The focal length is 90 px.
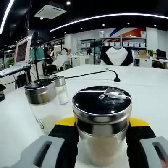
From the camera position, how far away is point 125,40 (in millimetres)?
4025

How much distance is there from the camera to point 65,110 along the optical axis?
25.9 cm

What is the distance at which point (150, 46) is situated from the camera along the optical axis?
10.935 feet

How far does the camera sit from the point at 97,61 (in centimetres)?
433.8

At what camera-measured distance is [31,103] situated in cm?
11.1

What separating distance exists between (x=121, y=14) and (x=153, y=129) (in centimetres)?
381.4

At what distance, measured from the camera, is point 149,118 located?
0.168 m

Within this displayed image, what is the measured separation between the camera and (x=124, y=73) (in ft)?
2.012

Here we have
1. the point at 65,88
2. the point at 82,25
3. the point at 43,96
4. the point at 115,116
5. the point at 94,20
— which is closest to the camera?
the point at 115,116

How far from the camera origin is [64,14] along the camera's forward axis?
2955 millimetres

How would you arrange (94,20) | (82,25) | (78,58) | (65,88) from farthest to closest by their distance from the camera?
(82,25), (94,20), (78,58), (65,88)

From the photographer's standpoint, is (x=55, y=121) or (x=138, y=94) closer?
(x=55, y=121)

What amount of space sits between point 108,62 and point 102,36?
426.5 centimetres

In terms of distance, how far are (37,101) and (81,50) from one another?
19.243ft

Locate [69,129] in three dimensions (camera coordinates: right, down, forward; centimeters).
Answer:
(-1.7, 4.4, 7.9)

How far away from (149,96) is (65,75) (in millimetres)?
582

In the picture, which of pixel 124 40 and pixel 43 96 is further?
pixel 124 40

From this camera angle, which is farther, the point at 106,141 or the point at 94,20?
the point at 94,20

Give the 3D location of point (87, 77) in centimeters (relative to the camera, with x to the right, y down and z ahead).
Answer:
(2.3, -4.2, 57.9)

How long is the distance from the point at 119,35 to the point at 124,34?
1.020 ft

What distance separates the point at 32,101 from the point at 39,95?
0.015 metres

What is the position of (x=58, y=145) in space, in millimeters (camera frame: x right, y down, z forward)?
(-22, 46, 53)

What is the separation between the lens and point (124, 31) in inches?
159.65
